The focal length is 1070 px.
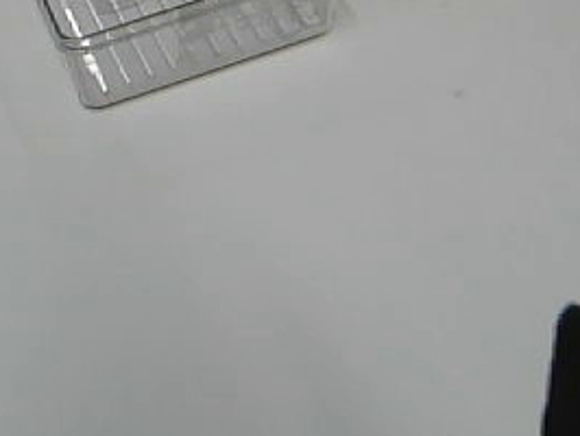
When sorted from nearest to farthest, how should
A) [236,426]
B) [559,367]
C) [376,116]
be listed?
[559,367] < [236,426] < [376,116]

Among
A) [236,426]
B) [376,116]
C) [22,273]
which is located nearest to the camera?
[236,426]

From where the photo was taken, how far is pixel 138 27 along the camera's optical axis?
0.427 meters

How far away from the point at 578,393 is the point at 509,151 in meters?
0.347

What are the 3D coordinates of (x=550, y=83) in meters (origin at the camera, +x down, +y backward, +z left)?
(-0.059, -0.479, -0.112)

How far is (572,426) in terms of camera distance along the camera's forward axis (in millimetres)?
121

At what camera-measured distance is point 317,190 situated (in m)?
0.442

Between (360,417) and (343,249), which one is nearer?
(360,417)

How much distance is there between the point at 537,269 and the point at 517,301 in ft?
0.056

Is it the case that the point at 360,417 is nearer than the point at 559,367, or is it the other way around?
the point at 559,367

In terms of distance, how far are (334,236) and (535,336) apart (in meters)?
0.081

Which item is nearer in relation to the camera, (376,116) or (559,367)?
(559,367)

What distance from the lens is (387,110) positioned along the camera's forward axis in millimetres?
467

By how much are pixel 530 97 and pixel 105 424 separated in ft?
0.749

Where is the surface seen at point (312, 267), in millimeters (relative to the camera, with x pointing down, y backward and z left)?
(19, -421, -8)

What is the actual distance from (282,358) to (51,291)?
0.092 metres

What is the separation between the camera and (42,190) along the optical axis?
0.437m

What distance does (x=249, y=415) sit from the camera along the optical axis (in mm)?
385

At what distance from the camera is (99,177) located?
0.442 metres

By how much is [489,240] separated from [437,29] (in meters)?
0.115

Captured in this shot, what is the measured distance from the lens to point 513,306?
41.4 cm

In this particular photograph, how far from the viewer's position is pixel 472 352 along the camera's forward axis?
40.3 cm

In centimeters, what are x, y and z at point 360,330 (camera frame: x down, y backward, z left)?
(4.1, -40.6, -2.5)
